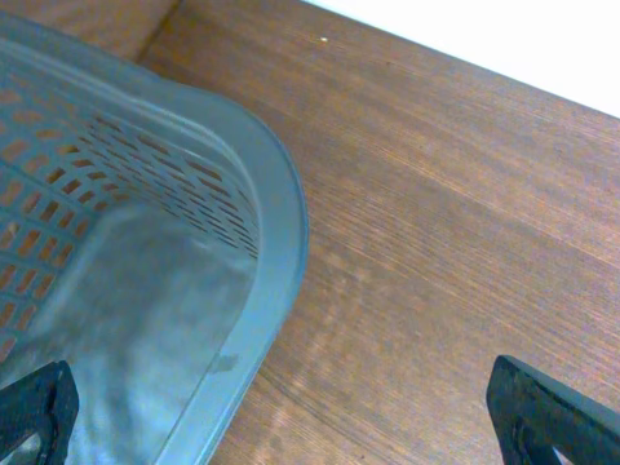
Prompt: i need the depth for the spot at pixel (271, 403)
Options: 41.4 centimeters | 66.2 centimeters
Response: 41.4 centimeters

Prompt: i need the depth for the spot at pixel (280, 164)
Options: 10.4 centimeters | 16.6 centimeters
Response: 16.6 centimeters

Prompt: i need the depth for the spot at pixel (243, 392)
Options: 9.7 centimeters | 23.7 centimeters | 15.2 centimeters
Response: 15.2 centimeters

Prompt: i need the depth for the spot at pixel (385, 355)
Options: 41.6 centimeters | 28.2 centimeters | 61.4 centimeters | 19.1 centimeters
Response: 41.6 centimeters

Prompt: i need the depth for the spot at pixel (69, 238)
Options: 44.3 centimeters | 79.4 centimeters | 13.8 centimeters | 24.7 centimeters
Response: 44.3 centimeters

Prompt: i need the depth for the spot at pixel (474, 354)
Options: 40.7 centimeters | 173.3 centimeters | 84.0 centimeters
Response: 40.7 centimeters

